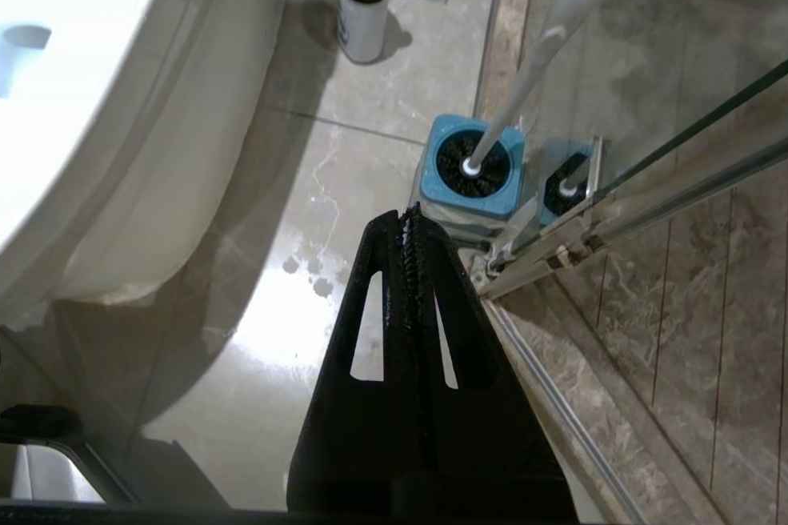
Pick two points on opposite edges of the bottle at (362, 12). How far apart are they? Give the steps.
Real size ~ 6.3 cm
Opposite edges: (339, 12), (387, 14)
Apparent size = sqrt((387 - 339)**2 + (14 - 12)**2) = 48 px
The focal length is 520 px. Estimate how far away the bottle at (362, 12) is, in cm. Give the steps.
Depth = focal length * real size / apparent size = 520 * 6.3 / 48 = 68.2 cm
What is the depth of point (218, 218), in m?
0.704
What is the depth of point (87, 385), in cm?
66.1
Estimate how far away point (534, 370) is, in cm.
64.3
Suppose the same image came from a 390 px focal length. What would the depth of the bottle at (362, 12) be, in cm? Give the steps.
Depth = focal length * real size / apparent size = 390 * 6.3 / 48 = 51.2 cm
